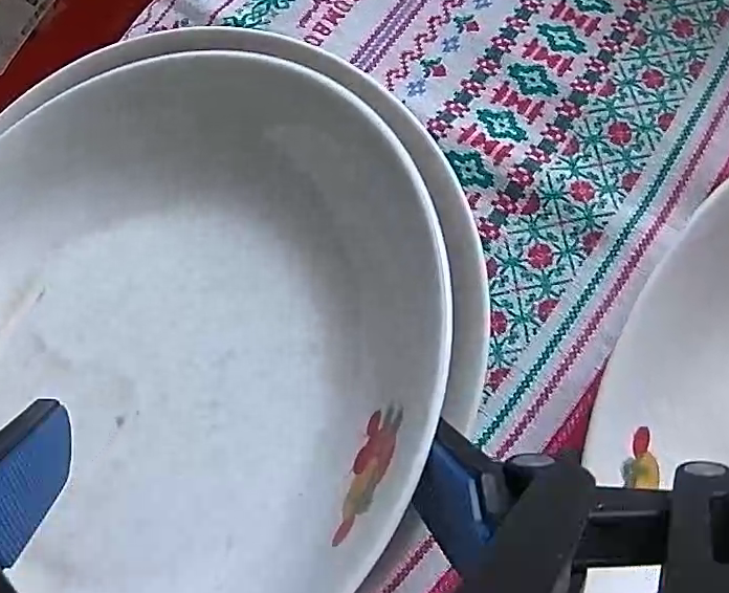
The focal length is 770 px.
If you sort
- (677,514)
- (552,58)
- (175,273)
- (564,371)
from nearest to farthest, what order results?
(677,514) → (175,273) → (564,371) → (552,58)

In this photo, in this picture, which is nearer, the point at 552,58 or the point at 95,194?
the point at 95,194

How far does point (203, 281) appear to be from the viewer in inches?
6.81

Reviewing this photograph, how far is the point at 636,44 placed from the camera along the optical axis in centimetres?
21.9

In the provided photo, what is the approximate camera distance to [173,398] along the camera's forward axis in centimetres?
16.8

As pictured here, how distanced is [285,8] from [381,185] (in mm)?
122

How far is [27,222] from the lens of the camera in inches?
7.61

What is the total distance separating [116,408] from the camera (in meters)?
0.170

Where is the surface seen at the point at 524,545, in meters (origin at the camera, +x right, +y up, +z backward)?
(0.017, -0.026, -0.079)

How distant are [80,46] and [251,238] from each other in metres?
0.700

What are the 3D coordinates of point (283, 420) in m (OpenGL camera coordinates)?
(-0.016, -0.026, -0.159)

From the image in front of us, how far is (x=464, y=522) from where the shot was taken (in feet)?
0.365

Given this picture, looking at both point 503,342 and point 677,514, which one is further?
point 503,342

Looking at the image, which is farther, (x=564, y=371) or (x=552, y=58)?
(x=552, y=58)

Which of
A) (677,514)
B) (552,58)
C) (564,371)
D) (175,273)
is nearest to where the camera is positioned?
(677,514)

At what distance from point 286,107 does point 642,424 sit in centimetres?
10.8

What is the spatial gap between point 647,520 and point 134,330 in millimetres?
123

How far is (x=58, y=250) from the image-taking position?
18.9cm

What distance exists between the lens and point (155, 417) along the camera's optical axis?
0.167 m

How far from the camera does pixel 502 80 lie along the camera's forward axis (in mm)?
225

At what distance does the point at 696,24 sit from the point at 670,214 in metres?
0.064

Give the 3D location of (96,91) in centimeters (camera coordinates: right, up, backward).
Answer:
(-6.7, 5.2, -18.5)

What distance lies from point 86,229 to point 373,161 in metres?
0.078
